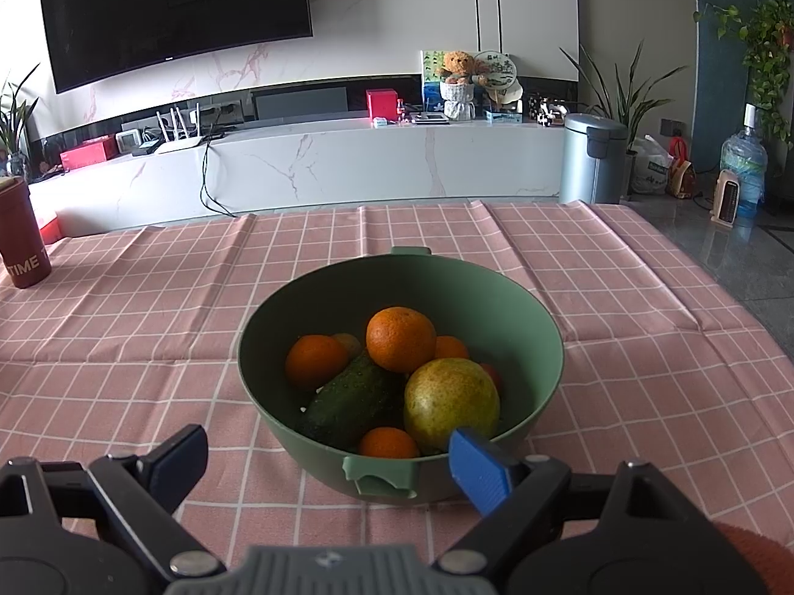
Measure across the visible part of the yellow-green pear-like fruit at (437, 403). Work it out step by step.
Physical size ~ 5.7 cm
Edge pixels: (403, 413), (496, 387)
Size in the image = sqrt((496 - 403)**2 + (413 - 387)**2) = 97 px
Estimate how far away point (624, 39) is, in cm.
148.8
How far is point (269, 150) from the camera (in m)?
1.68
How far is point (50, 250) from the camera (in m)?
0.67
